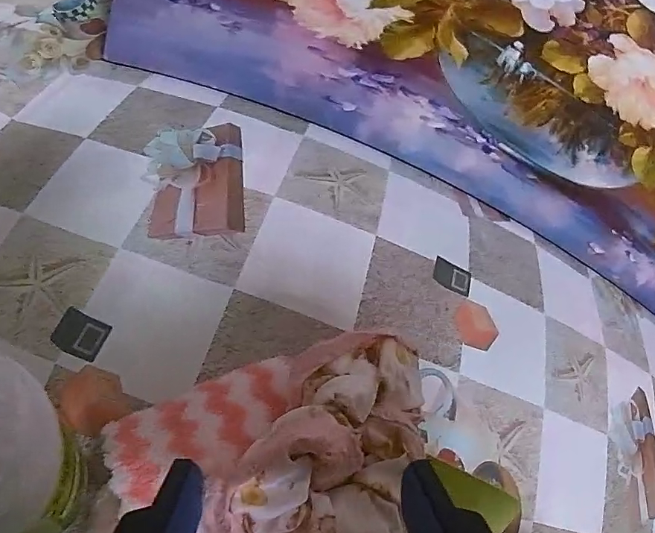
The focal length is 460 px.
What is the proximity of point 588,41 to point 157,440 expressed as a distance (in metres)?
0.328

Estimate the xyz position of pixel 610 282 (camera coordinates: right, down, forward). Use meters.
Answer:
(0.246, 0.003, 0.342)

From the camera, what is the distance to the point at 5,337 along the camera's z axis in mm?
168

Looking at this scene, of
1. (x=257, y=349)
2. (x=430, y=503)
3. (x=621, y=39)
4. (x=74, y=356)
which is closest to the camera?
(x=430, y=503)

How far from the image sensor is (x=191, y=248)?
225 mm

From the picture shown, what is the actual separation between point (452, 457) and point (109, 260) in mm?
195

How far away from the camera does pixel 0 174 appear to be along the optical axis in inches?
8.43

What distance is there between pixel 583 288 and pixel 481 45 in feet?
0.635

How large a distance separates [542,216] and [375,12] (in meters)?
0.189

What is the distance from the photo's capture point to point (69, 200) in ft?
0.718

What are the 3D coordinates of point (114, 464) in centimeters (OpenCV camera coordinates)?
(-7.1, 6.4, 12.9)

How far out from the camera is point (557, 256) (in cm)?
32.6

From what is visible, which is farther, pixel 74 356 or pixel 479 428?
pixel 479 428

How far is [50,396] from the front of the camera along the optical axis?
0.529ft

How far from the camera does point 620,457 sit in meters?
0.238

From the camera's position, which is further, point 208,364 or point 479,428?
point 479,428

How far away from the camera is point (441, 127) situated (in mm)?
300

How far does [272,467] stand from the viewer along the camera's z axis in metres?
0.121

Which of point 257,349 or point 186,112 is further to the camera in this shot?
point 186,112

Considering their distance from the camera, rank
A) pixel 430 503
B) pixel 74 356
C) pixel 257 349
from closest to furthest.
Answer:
pixel 430 503
pixel 74 356
pixel 257 349

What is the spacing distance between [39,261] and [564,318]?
322 millimetres

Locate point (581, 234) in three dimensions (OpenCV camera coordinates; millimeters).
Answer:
(201, -33, 323)

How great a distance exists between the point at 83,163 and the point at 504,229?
283 millimetres
